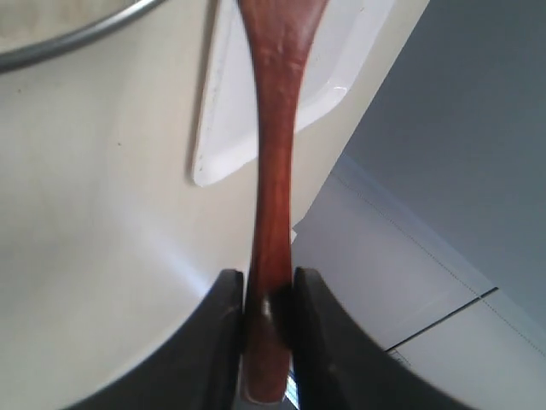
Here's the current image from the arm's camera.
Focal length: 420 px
### What's the spatial distance between the surface at column 428, row 153 and the reddish-brown wooden spoon @ column 275, row 137? Answer 'can't see it' if you can't see it.
0.771m

### please estimate depth for the surface at column 378, row 299
1.155m

